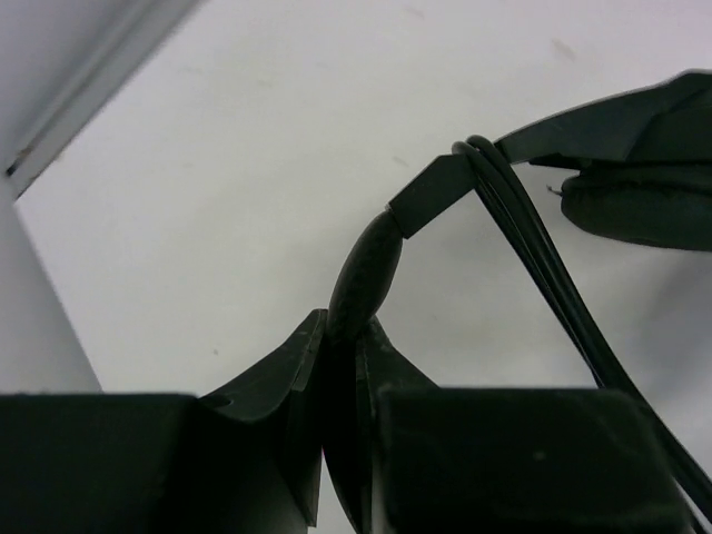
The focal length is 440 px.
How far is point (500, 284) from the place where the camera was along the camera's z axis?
242 millimetres

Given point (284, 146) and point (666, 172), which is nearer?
point (666, 172)

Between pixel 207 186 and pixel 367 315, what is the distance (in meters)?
0.243

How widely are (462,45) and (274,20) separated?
4.89 inches

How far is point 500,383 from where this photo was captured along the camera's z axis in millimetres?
251

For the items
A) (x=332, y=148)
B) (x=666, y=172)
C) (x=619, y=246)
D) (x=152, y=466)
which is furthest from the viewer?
(x=332, y=148)

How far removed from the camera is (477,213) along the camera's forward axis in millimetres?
241

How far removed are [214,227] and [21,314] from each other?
27.9 cm

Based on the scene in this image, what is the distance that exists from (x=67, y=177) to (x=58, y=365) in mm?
200

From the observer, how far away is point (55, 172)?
0.397m

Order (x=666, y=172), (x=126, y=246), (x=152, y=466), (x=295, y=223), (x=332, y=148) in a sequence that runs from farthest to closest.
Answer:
(x=126, y=246) > (x=295, y=223) > (x=332, y=148) > (x=666, y=172) > (x=152, y=466)

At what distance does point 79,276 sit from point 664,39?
1.517 feet

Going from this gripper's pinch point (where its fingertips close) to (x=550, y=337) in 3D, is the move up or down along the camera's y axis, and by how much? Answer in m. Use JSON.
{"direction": "down", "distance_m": 0.022}

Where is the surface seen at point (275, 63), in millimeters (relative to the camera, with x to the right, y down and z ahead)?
(-50, -131, 281)

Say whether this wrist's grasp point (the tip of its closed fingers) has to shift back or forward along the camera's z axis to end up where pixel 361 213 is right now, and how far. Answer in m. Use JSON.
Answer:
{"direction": "forward", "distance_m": 0.122}

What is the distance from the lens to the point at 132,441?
3.3cm

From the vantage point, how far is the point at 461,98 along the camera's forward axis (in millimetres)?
235

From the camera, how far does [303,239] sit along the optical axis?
29.2 cm

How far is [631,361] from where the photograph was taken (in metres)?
0.219

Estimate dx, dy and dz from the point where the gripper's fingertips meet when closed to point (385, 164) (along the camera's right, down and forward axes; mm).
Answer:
(25, -78, 110)

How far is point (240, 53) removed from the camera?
29.1 centimetres

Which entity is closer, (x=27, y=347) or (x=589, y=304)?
(x=589, y=304)

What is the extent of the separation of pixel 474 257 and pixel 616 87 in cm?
10.7

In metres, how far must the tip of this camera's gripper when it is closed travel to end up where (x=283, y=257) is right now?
0.160

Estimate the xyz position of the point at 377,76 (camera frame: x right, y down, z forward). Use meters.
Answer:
(0.014, -0.111, 0.253)

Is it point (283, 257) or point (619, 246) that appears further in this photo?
point (283, 257)

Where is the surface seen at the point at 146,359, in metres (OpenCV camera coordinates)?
(-0.183, 0.082, 0.381)
